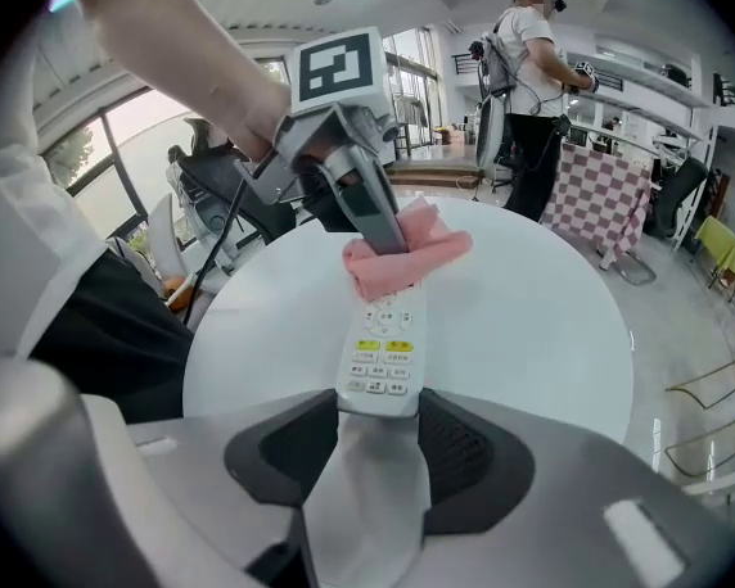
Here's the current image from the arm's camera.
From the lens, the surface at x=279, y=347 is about 0.183 meters away.
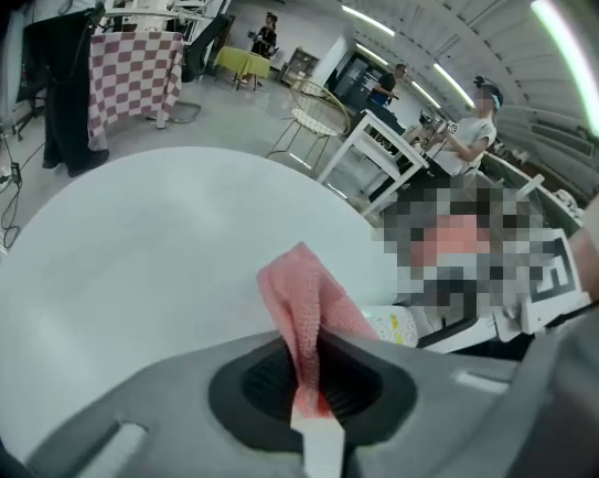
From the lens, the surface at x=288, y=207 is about 0.216 meters away.
